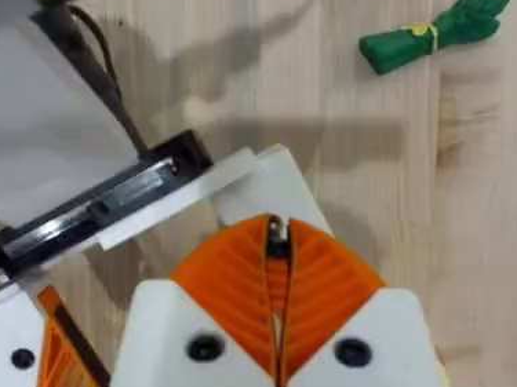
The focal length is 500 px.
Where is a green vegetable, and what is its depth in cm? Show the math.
Position in the image: (465, 25)
Edges: (363, 54), (505, 5)
Apparent span = sqrt((505 - 363)**2 + (54 - 5)**2) = 150 px
Actual span ~ 10.1 cm
Distance = focal length * actual span / apparent span = 500 * 10.1 / 150 = 33.7 cm
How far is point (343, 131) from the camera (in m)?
0.39
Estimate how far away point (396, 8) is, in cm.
37.6
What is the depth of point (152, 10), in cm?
37.3
